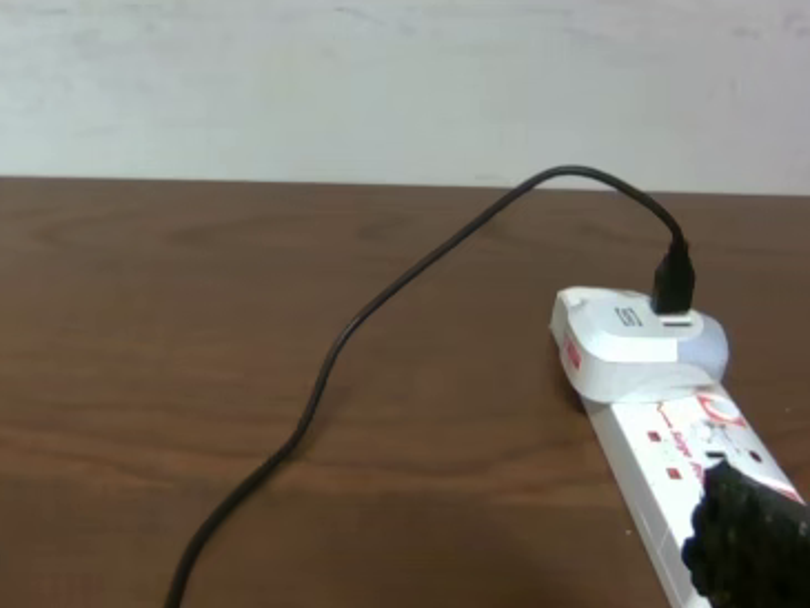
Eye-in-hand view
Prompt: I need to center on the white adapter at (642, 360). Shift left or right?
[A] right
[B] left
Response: [A] right

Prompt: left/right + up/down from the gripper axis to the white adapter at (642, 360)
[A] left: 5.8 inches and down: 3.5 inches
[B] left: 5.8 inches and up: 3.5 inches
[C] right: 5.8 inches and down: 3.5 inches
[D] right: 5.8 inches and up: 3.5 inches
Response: [C] right: 5.8 inches and down: 3.5 inches

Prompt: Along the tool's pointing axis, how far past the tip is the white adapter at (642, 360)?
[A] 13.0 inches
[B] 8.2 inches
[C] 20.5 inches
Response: [B] 8.2 inches

